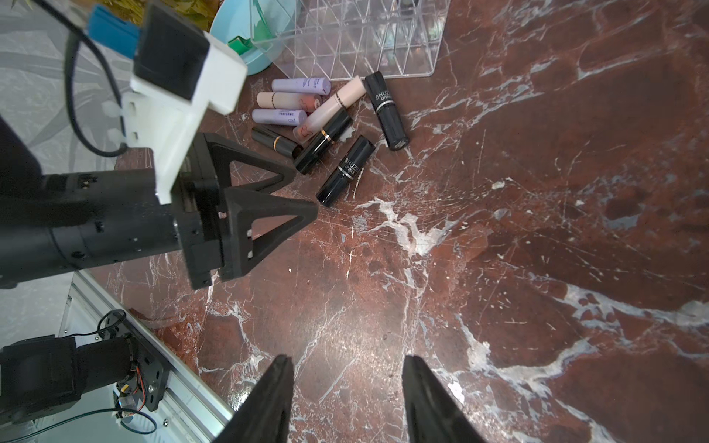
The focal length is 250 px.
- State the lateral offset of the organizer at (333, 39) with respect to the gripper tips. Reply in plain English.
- Approximately 17 millimeters left.
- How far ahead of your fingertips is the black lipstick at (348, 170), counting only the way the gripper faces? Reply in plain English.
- About 183 millimeters, forward only.
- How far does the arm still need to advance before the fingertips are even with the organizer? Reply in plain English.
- Roughly 292 millimeters ahead of the tips.
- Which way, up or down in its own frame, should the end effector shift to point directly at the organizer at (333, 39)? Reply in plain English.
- Go up.
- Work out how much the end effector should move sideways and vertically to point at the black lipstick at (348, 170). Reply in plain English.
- Roughly 0 millimeters right and 20 millimeters up.
